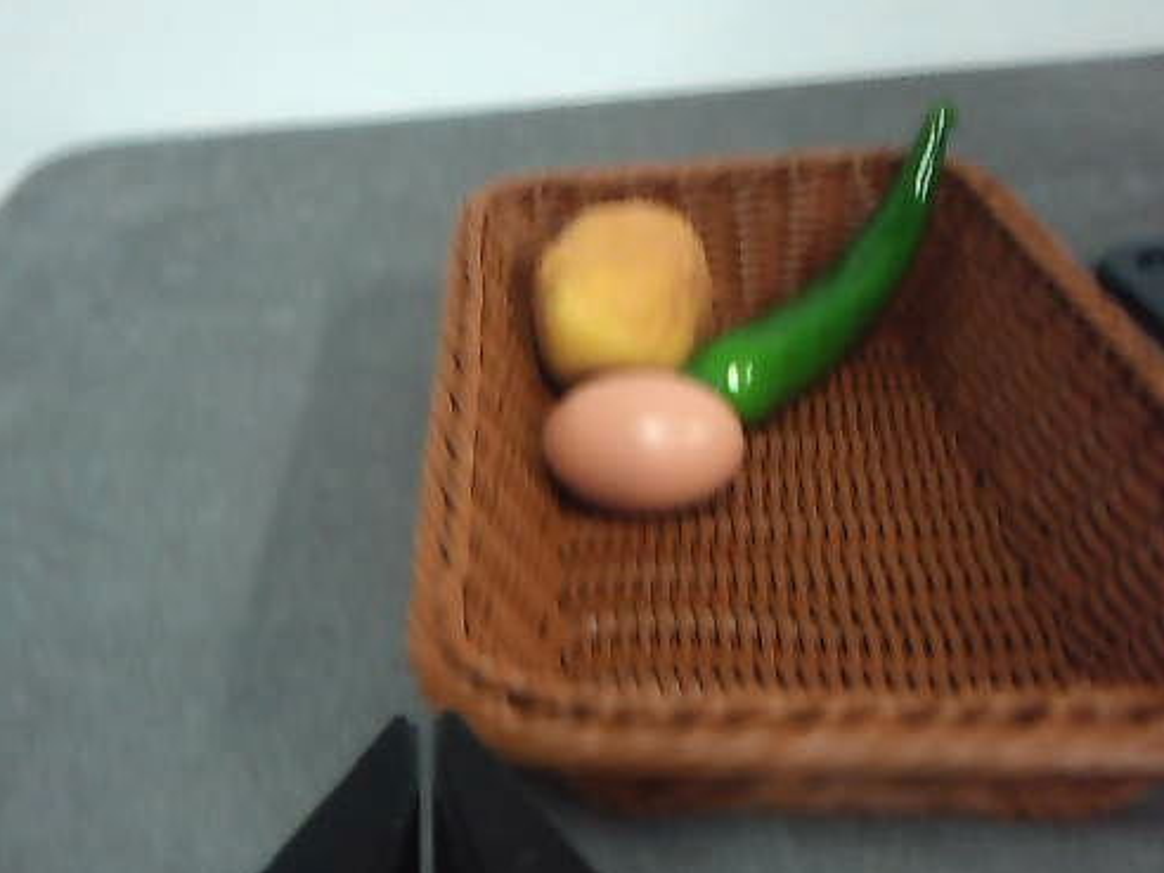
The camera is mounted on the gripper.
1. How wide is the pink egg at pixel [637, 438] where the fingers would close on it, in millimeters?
58 mm
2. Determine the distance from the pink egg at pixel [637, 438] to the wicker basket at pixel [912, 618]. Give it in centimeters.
Approximately 8.8 cm.
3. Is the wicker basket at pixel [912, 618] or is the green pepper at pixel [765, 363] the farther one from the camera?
The green pepper is further.
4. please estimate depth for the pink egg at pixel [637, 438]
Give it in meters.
Approximately 0.309 m.
